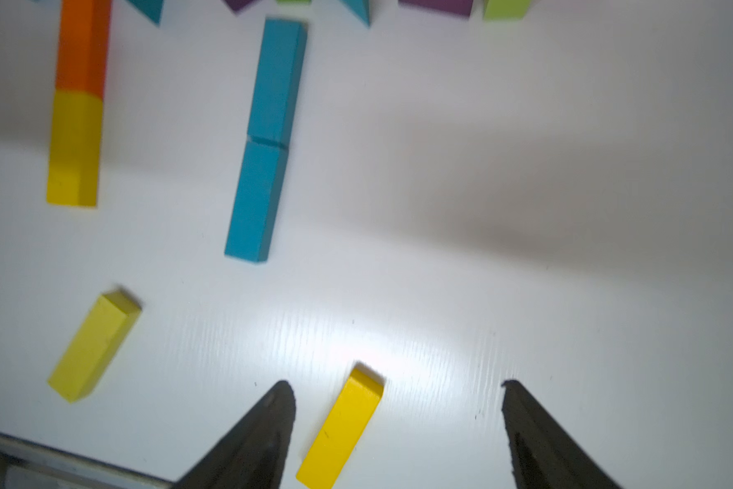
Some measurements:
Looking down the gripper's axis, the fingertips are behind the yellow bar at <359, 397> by 0.082 m.
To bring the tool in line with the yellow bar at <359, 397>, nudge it left.
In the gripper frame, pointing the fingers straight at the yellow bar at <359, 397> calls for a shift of 0.028 m to the left and 0.114 m down.
